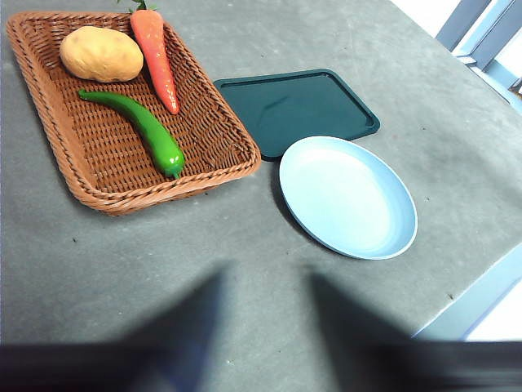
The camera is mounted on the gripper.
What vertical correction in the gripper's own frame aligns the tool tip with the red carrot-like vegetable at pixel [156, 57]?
Up by 7.2 cm.
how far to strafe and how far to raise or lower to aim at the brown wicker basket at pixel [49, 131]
Left by 19.9 cm, up by 0.8 cm.
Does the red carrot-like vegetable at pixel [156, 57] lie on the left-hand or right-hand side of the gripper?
Left.
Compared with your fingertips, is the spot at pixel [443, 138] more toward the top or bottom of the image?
Top.
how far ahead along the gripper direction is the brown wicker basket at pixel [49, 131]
22.5 cm.
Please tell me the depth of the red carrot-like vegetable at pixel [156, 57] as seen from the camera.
46.7 cm.
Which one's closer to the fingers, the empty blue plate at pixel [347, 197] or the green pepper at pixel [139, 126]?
The green pepper.
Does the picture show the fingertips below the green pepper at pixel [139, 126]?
Yes.
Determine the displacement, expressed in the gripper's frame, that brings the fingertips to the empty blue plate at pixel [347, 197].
Right by 11.1 cm, down by 10.9 cm, forward by 36.7 cm.
